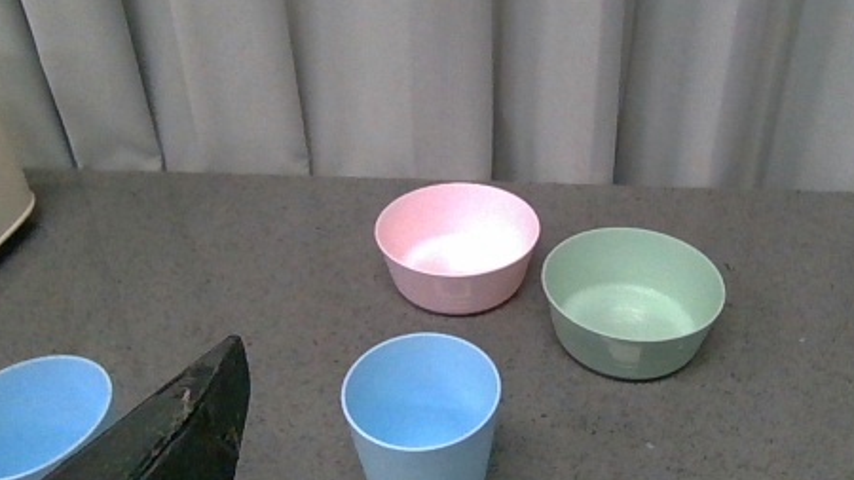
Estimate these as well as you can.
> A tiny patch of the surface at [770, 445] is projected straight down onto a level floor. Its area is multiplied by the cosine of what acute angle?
around 0 deg
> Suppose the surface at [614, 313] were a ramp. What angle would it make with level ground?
around 5 deg
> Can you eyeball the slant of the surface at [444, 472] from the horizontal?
around 82 deg
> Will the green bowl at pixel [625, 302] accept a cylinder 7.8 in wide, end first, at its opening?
no
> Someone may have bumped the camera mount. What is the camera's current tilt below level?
around 34 deg
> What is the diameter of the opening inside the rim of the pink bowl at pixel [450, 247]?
around 4.6 in
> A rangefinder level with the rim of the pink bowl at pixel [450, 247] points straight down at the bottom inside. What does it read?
around 1.7 in
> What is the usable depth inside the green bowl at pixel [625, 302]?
around 1.8 in
